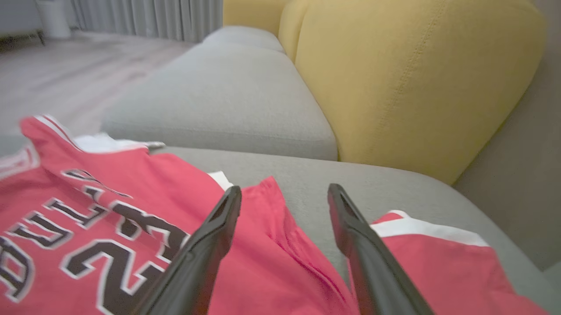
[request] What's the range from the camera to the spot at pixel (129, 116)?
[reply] 44.7 centimetres
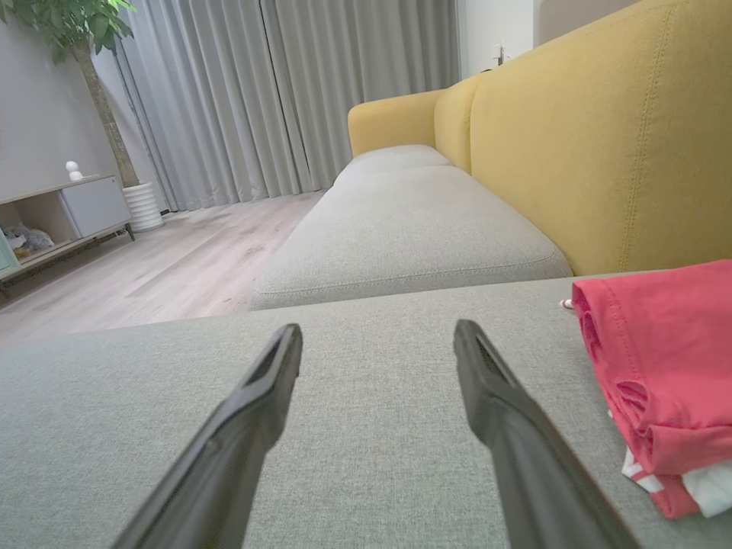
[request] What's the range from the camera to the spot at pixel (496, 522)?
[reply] 17.0 centimetres
